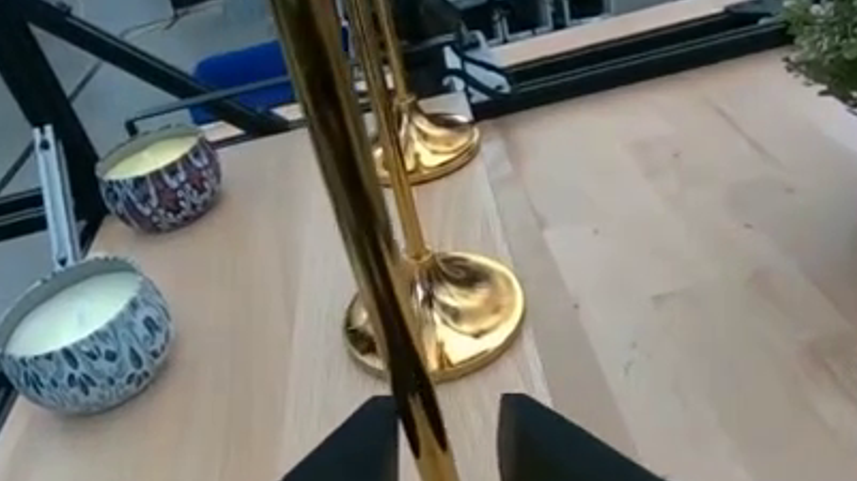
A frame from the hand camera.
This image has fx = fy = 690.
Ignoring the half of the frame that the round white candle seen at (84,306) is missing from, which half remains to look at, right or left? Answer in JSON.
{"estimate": "left"}
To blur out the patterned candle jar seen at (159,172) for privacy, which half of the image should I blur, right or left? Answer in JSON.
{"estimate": "left"}
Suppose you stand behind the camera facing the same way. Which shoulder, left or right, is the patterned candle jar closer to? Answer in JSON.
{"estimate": "left"}
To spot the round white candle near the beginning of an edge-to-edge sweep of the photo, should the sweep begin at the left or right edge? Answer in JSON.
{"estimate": "left"}
